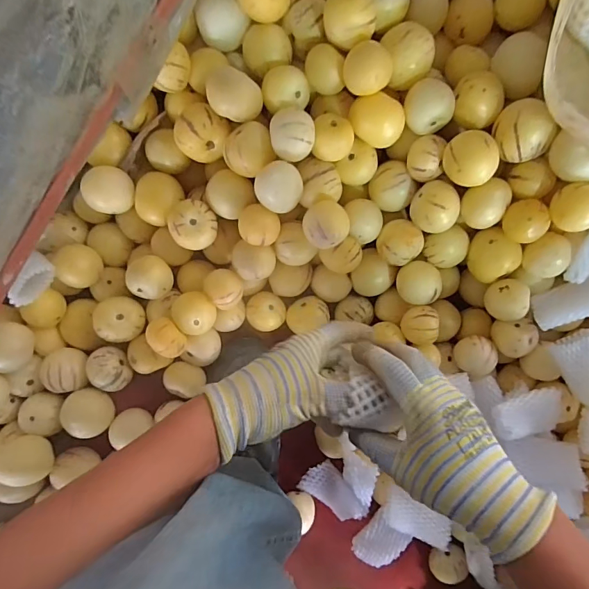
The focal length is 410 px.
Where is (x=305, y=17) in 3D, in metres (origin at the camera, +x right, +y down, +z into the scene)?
(0.012, -0.269, 0.415)

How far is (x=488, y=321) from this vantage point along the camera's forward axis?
492 millimetres

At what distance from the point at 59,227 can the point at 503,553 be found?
523 mm

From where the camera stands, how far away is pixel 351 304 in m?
0.503

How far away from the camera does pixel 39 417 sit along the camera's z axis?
0.474 meters

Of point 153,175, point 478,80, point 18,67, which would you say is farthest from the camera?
point 153,175

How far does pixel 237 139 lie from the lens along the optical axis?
409 mm

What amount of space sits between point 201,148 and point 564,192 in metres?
0.362

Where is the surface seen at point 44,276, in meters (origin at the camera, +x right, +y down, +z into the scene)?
(-0.265, -0.019, 0.448)

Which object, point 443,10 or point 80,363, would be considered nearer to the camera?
point 443,10

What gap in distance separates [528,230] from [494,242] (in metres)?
0.036

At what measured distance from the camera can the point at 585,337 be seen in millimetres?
432

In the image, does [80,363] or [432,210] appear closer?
[432,210]

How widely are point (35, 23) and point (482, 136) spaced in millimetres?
360

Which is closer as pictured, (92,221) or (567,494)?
(567,494)

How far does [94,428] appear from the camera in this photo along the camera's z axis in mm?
480

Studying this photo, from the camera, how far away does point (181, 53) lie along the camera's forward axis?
0.416m

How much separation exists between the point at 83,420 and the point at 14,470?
0.079 meters

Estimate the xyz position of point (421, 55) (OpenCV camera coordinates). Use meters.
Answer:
(0.125, -0.231, 0.407)

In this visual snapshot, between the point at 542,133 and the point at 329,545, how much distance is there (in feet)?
1.762

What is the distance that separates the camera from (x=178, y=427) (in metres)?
0.288

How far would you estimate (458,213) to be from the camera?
17.29 inches

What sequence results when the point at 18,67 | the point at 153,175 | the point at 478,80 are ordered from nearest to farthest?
the point at 18,67
the point at 478,80
the point at 153,175
